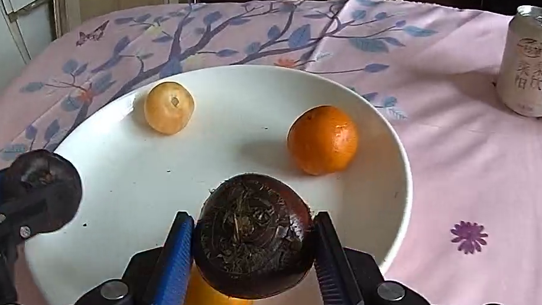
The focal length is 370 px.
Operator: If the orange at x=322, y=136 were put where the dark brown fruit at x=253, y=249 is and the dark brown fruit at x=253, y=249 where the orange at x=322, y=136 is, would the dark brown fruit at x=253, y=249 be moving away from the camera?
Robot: Yes.
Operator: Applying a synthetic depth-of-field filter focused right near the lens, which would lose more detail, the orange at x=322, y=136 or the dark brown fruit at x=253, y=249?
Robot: The orange.
